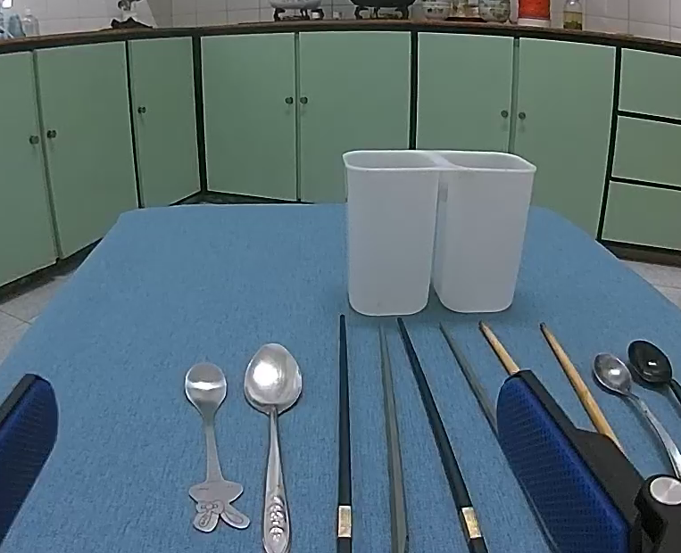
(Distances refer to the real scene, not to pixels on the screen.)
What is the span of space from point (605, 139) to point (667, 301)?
146.6 cm

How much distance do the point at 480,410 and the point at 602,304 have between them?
0.205 meters

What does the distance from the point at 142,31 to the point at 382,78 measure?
0.923 m

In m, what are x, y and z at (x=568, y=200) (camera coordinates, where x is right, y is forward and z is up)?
(0.825, 1.844, 0.256)

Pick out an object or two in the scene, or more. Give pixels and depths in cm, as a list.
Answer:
- small spoon (208,436): 30.7 cm
- white two-compartment holder (437,243): 43.9 cm
- large metal spoon (273,433): 30.7 cm

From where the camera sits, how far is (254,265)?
0.535 m

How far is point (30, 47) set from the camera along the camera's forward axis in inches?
52.57

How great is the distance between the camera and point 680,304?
1532mm

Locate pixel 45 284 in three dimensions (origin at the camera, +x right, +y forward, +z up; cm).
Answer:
(-95.4, 160.0, -4.2)

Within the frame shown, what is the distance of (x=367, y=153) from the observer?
453 millimetres

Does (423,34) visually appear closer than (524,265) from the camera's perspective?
No

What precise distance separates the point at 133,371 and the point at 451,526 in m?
0.236

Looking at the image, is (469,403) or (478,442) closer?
(478,442)

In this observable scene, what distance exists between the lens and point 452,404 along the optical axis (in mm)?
344

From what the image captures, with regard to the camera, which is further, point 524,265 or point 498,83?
point 498,83

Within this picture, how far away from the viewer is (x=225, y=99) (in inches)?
85.91

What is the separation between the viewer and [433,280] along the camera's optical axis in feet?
1.530

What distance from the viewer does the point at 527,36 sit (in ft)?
5.458
